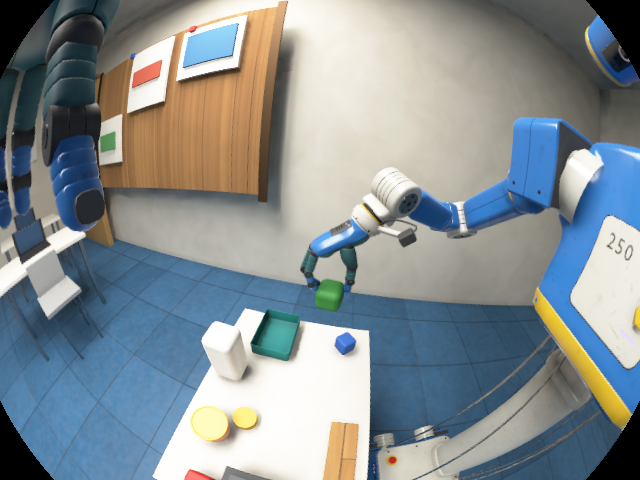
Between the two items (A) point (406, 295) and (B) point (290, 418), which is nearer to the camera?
(B) point (290, 418)

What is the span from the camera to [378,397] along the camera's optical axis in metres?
1.05

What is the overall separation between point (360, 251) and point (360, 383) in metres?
1.35

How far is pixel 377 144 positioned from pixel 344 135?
0.835 feet

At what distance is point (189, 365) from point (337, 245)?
1.40m

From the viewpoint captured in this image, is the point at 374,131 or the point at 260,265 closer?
the point at 374,131

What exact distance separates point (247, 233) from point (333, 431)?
1768 mm

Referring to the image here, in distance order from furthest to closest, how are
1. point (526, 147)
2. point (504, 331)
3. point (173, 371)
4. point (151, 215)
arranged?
point (151, 215)
point (504, 331)
point (173, 371)
point (526, 147)

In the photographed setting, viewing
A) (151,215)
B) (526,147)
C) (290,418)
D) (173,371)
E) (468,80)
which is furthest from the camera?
(151,215)

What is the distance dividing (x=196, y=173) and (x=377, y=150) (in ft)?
4.71

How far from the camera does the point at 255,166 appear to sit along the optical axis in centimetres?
141.8

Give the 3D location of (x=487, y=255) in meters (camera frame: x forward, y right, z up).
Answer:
(1.663, 1.635, -0.151)

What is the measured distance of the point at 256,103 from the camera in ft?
4.03

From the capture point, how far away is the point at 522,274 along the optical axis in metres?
1.67

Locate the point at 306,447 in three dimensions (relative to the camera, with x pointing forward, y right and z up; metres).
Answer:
(0.361, -0.034, -0.518)

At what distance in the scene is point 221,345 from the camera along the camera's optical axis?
1.464 ft

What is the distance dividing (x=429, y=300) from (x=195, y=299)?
7.380 feet

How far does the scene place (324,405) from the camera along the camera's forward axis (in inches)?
19.01

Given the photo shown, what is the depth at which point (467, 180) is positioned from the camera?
1440 millimetres

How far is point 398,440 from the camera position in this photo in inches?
30.27

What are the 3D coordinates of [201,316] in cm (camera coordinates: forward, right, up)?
(149.4, -96.1, -62.0)

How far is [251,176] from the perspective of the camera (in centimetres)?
145.2

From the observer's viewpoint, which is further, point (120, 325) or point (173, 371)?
point (120, 325)
